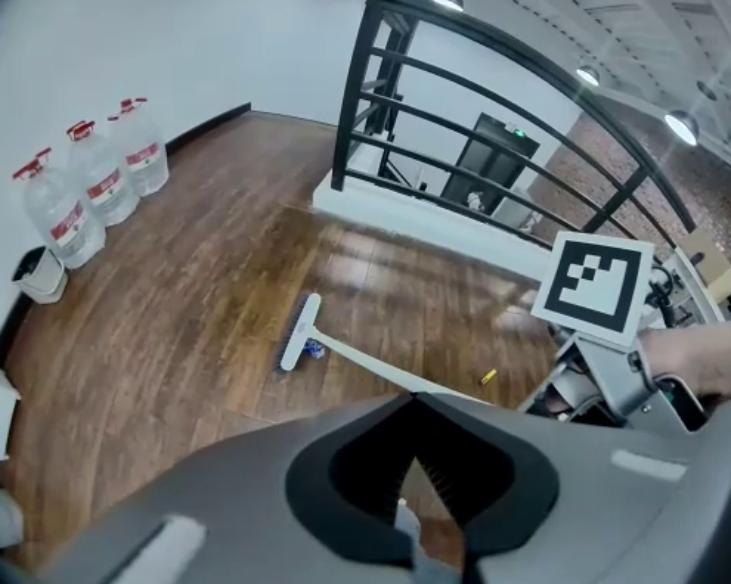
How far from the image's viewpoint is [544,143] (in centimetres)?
405.7

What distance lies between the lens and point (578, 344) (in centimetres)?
9.0

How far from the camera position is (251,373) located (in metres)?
0.663

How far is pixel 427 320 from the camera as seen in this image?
874 mm

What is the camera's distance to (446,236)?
1.122 m

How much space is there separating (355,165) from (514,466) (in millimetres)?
1485

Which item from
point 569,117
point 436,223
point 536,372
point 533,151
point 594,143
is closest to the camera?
point 536,372

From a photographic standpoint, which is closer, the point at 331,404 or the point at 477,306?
the point at 331,404

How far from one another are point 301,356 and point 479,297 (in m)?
0.831

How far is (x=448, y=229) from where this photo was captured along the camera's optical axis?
110.4 centimetres

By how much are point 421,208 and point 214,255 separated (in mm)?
1027

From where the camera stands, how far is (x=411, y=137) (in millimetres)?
4436

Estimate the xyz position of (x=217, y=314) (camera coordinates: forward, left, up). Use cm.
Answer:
(74.2, 52.2, -8.1)

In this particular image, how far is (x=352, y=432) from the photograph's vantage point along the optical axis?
0.073 metres

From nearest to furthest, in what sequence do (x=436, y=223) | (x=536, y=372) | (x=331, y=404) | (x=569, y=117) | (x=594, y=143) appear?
(x=331, y=404), (x=536, y=372), (x=436, y=223), (x=594, y=143), (x=569, y=117)

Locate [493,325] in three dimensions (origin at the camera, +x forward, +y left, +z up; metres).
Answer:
(0.915, -0.588, -0.159)

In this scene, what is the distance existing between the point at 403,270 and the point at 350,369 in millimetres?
506

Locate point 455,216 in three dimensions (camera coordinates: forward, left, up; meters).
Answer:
(1.184, -0.514, 0.449)

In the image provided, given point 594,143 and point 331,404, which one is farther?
point 594,143

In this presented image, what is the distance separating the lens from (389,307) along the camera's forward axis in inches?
34.72

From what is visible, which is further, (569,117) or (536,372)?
(569,117)

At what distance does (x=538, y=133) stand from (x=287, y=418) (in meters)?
7.256

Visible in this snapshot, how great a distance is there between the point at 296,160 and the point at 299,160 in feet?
0.066
